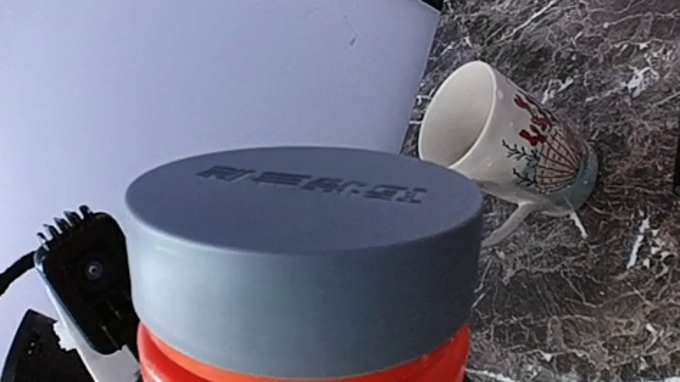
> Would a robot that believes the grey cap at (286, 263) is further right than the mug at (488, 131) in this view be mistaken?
Yes.
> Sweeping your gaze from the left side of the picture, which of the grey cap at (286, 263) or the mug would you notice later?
The mug.
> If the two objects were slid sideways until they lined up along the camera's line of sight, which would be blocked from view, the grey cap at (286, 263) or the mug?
The mug.
